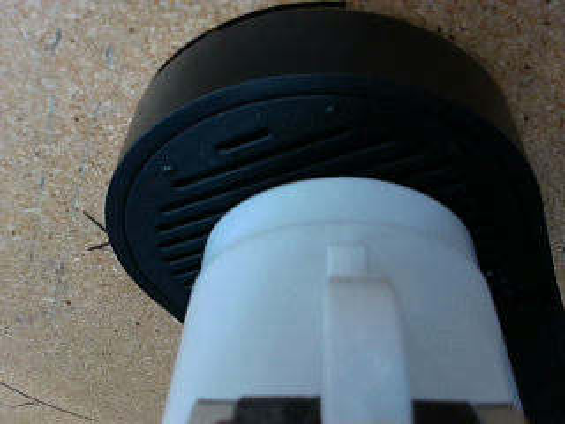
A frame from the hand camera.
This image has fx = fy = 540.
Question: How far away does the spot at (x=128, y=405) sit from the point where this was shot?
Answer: 32.0 cm

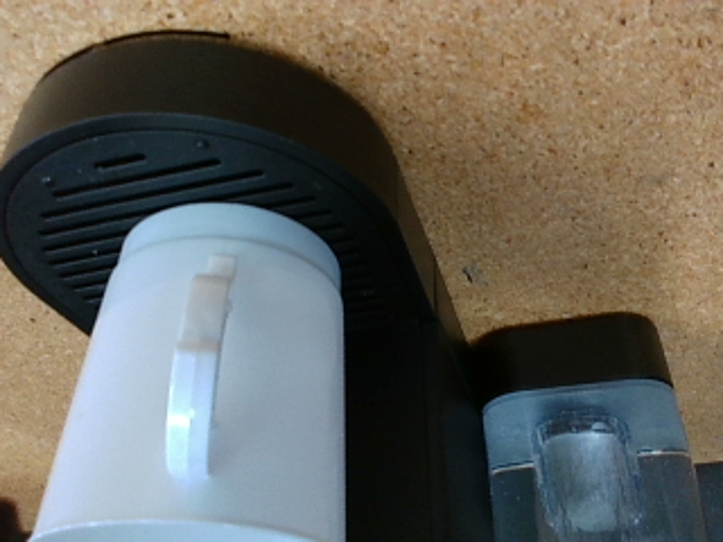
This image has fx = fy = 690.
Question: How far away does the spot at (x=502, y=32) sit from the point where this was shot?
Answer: 17.6 cm

